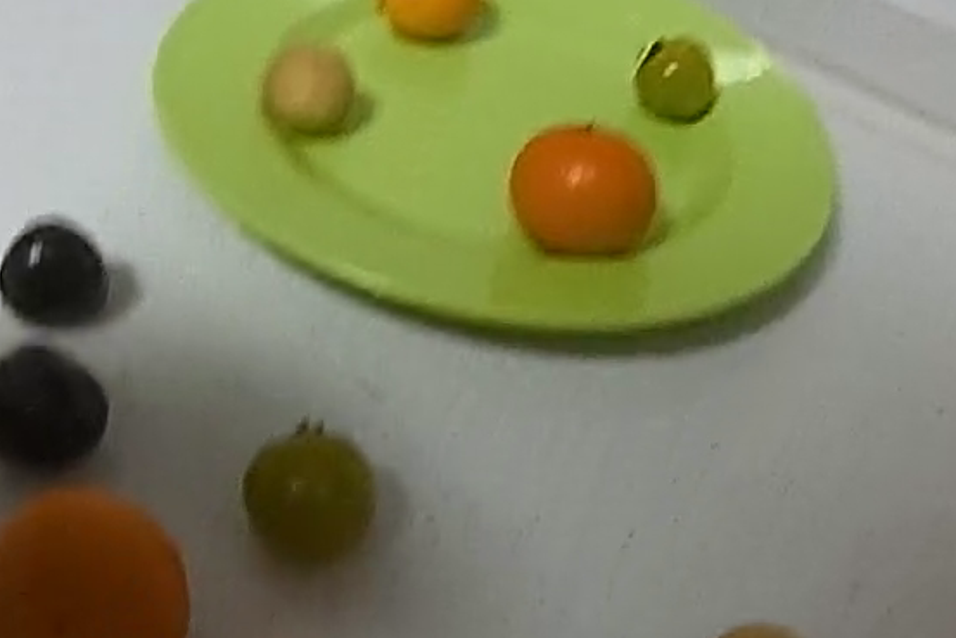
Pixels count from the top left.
which farther the green tomato at (306, 488) or the lime-green plate = lime-green plate
required jaw opening for the green tomato at (306, 488) (centimetres) = 2.7
the lime-green plate at (401, 215) to the green tomato at (306, 488) dist (centimetres) = 11.1
